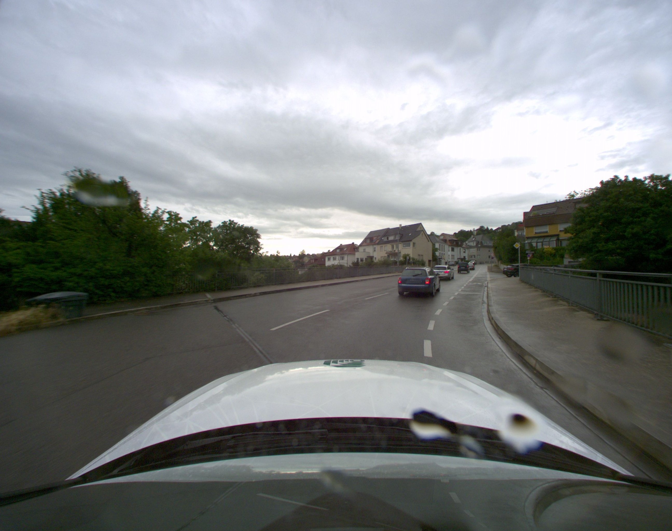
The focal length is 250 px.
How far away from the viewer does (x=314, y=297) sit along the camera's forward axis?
39.7 ft

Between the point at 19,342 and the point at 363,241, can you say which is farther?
the point at 363,241

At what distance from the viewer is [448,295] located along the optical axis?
1260 cm

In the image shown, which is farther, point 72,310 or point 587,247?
point 587,247

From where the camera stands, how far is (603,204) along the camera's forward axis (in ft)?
65.6

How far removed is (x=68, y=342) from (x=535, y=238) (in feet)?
182

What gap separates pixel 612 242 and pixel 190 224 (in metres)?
33.0

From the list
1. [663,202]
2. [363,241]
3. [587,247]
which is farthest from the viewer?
[363,241]

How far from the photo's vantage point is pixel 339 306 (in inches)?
365

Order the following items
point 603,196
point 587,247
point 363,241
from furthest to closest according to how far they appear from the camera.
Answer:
point 363,241 → point 587,247 → point 603,196

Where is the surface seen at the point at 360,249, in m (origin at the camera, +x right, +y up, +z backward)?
(6.18, 4.68, -79.86)

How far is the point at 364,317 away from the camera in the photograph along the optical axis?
7.46 metres

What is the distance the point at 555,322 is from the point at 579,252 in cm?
2239

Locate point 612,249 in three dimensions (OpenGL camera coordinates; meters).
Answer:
(20.74, 1.11, -19.19)

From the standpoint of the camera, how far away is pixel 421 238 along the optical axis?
6372cm

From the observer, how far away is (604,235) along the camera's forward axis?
64.7ft

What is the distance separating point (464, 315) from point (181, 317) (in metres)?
8.44

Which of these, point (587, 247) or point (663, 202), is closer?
point (663, 202)

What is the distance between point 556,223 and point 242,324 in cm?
5258

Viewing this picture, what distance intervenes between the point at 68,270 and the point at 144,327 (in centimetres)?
642

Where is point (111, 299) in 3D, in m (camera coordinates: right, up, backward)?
(-9.37, -1.43, -10.29)

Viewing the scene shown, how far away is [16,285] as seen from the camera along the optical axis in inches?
327

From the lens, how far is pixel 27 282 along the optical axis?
819 centimetres
